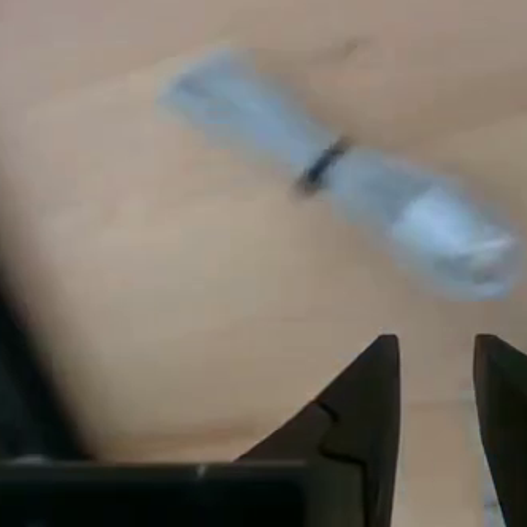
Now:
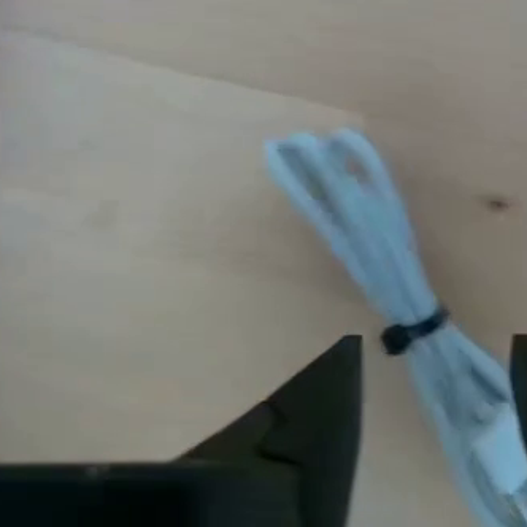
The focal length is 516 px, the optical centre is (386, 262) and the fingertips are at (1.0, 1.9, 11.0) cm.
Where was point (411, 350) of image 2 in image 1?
[326, 182]
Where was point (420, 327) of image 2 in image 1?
[324, 160]
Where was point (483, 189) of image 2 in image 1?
[332, 43]
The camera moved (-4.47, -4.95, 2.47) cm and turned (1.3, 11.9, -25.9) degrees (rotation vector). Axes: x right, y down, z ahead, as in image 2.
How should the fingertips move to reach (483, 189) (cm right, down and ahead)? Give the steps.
In image 1: (332, 43)
Lens distortion: small
With the camera's turn undone = (332, 43) rotated by (-1.3, -11.9, 25.9) degrees = (327, 26)
Shift in y = 26 - 189 = -163 px
Pixels from centre = 26 - 262 = -236 px
Depth = (focal length * move down - pixels from centre * move ahead) / shift = (516 * (-4.95) - (-236) * 2.47) / (-163) = (-2554.2 - (-582.92)) / (-163) = -1971.28 / (-163) = 12.1 cm
Right of the camera = (x - centre x) * depth / focal length = (483 - 386) * 12.1 / 516 = 2.3 cm
Down from the camera = (y - centre y) * depth / focal length = (189 - 262) * 12.1 / 516 = -1.7 cm
Offset = (right, down, depth) - fingertips = (2.3, -1.7, 12.1) - (1.0, 1.9, 11.0) = (1.3, -3.6, 1.1) cm
Between the fingers? no
